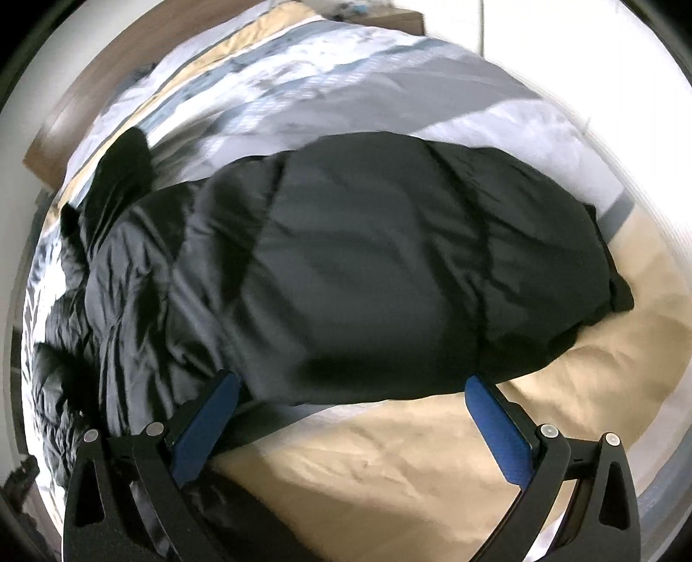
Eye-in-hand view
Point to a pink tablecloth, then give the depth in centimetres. There isn't a pink tablecloth in this view.
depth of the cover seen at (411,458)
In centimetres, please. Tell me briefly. About 14.0 cm from the camera.
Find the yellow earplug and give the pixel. No yellow earplug in view, so I can't say.
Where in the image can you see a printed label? No printed label in view, so I can't say.
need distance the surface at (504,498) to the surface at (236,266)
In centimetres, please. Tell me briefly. approx 23.4 cm
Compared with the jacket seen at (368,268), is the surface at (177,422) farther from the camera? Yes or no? no
